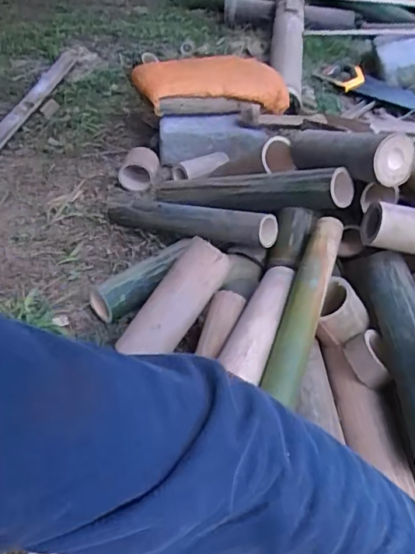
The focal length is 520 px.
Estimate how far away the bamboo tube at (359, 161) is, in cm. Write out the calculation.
Edges: (290, 154), (413, 160)
Real span: about 17.4 cm
Apparent span = sqrt((413 - 290)^2 + (160 - 154)^2) = 123 px
Depth = focal length * real span / apparent span = 520 * 17.4 / 123 = 73.6 cm
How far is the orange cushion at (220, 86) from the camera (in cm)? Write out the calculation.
Edges: (132, 84), (285, 84)
Real span: about 32.0 cm
Apparent span = 285 - 132 = 153 px
Depth = focal length * real span / apparent span = 520 * 32.0 / 153 = 108.8 cm
